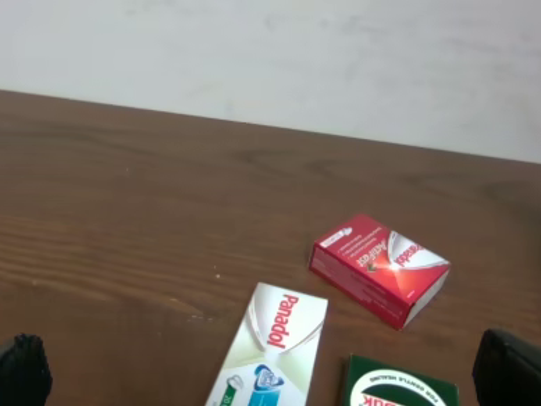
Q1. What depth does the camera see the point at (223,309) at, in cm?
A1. Somewhere near 32.7 centimeters.

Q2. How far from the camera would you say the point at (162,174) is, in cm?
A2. Maybe 47.4 centimeters.

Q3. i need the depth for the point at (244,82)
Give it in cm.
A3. 58.1 centimeters or so.

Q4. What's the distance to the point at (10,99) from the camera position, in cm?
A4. The depth is 58.5 centimeters.

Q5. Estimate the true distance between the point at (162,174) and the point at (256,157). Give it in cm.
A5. Around 11.6 centimeters.

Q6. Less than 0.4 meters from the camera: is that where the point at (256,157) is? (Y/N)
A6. N

